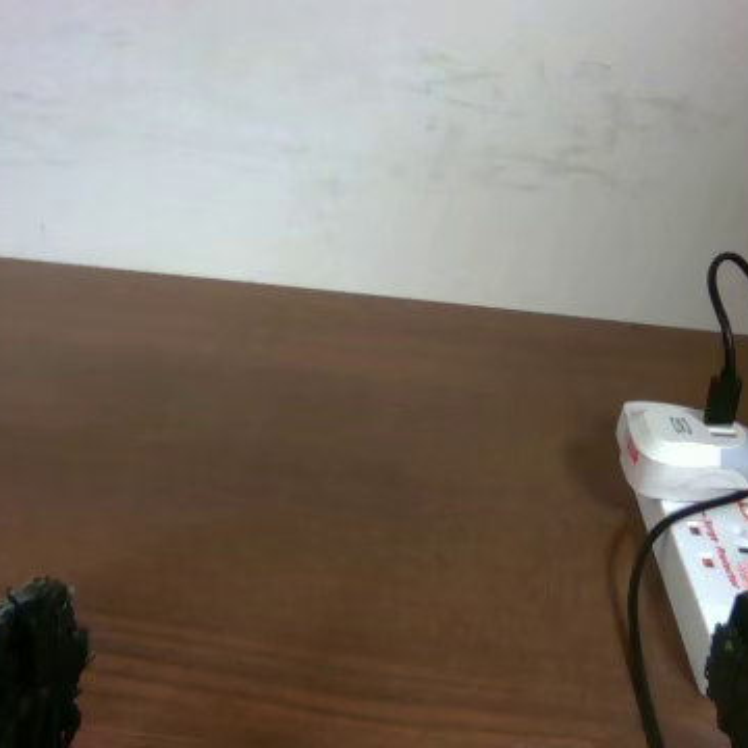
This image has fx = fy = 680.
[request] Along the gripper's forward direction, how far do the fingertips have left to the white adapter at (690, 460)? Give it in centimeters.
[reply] 22.5 cm
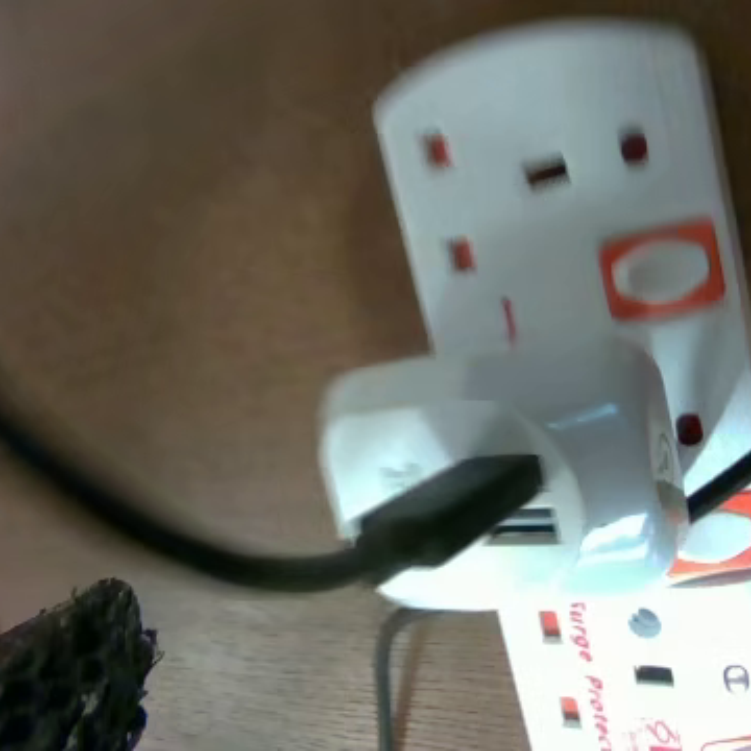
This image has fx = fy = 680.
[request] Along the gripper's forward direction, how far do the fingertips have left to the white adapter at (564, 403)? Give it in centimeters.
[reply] 2.5 cm
